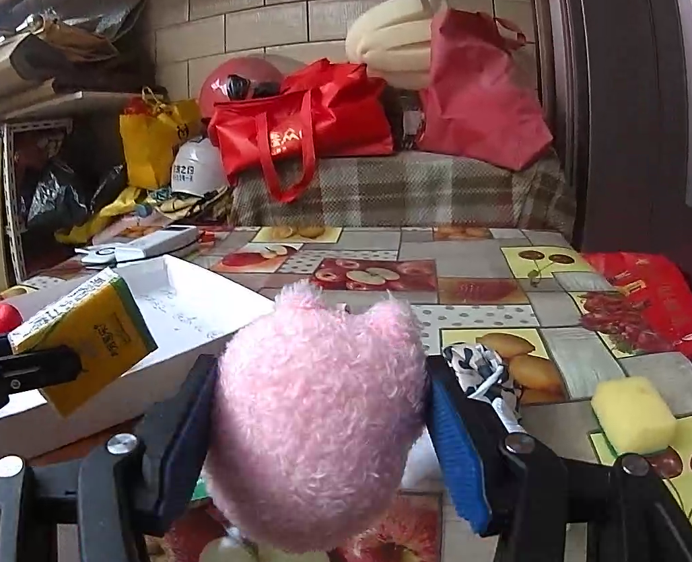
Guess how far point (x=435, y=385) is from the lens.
0.106 m

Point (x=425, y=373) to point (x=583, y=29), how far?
0.868 m

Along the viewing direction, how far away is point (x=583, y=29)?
0.625 m

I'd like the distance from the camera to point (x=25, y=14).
1.160 m

